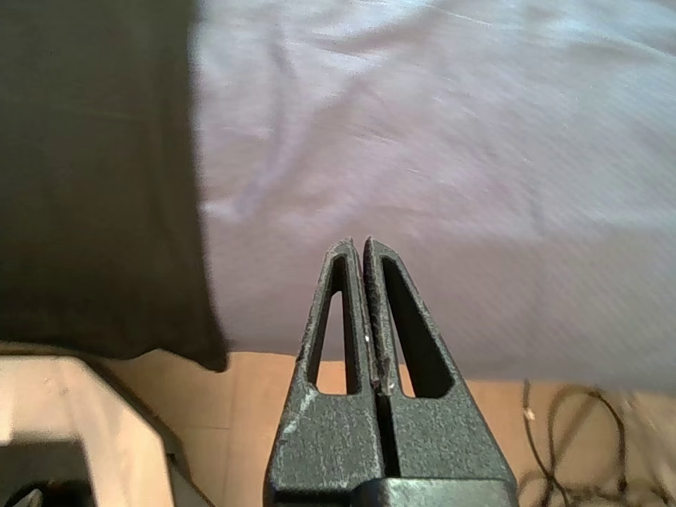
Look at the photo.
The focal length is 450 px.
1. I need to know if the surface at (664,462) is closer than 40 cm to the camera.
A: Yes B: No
B
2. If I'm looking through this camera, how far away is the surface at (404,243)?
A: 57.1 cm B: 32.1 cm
B
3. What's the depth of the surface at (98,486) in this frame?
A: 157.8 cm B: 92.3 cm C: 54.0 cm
C
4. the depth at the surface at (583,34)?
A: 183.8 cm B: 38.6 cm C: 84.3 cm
B
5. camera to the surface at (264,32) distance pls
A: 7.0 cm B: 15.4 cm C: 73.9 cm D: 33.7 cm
D
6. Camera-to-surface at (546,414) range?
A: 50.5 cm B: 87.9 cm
B
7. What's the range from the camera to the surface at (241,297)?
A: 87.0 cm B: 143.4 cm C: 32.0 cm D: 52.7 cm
C
